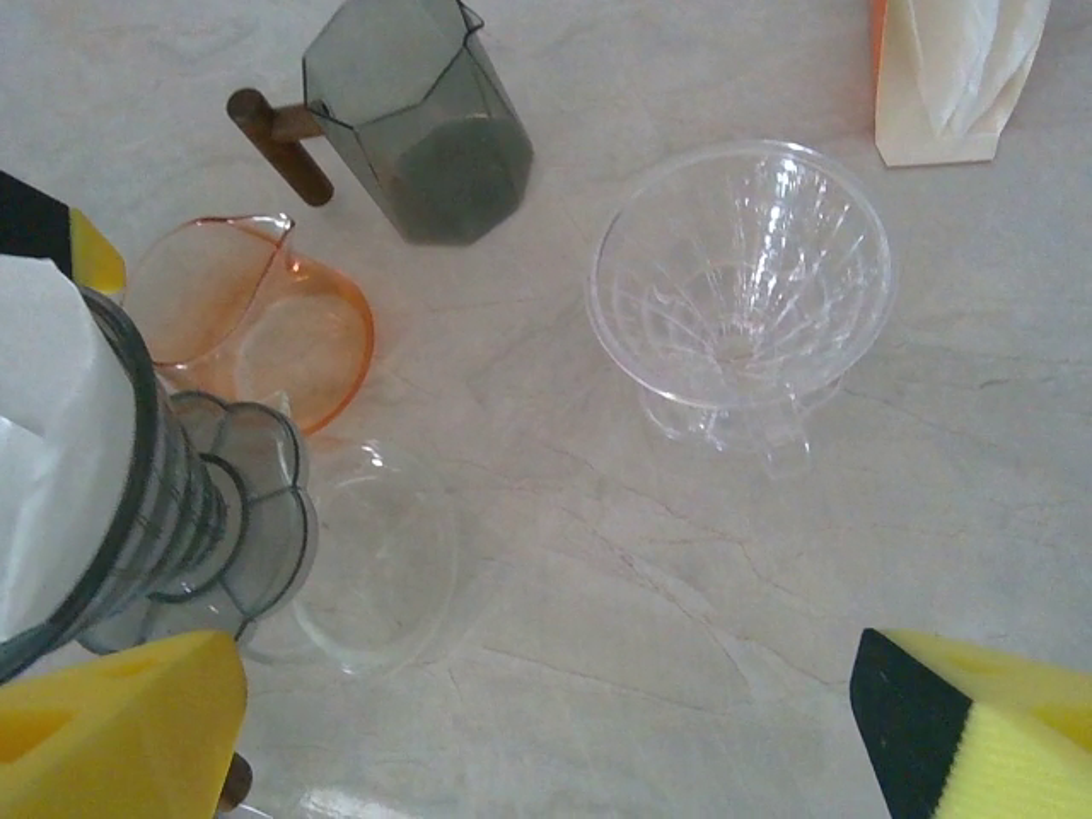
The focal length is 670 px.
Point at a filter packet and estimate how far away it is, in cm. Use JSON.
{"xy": [956, 69], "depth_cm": 28.4}
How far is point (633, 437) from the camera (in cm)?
31.1
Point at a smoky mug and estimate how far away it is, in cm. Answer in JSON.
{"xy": [418, 128], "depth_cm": 29.5}
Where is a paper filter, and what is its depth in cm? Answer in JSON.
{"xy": [43, 461], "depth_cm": 13.4}
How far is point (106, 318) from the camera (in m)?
0.16
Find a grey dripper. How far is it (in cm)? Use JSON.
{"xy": [188, 512], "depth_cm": 17.6}
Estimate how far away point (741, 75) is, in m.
0.36
